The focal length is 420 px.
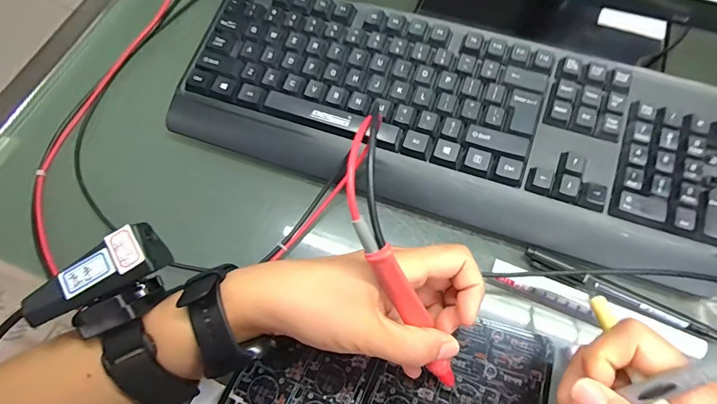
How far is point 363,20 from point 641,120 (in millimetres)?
235

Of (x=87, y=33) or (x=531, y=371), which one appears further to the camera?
(x=87, y=33)

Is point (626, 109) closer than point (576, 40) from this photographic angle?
Yes

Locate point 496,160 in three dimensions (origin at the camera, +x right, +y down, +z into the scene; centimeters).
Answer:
(10.4, -3.1, 31.3)

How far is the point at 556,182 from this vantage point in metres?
0.30

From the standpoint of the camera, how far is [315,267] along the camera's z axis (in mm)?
239

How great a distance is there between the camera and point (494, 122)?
1.057 ft

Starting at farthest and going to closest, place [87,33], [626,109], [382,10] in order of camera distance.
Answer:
1. [87,33]
2. [382,10]
3. [626,109]

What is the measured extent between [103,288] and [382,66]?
0.25 m

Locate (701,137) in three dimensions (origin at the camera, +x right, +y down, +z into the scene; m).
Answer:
(0.252, -0.047, 0.301)

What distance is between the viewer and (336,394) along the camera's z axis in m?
0.27

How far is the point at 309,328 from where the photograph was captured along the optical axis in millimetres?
231

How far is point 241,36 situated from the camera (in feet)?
1.21

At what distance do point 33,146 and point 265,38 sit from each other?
0.23 metres

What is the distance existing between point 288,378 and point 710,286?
296mm

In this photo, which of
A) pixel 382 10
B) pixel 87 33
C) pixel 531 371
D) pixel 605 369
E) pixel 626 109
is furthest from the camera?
pixel 87 33

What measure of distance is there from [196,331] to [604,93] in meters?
0.33

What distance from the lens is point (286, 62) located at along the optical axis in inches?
14.03

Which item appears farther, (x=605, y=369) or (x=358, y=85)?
(x=358, y=85)

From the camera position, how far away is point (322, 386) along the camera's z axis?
0.904 ft

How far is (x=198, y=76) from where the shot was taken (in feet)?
1.18

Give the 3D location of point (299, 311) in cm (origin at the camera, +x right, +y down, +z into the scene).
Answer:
(-3.2, 6.0, 23.2)

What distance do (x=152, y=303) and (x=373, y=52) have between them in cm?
24.6
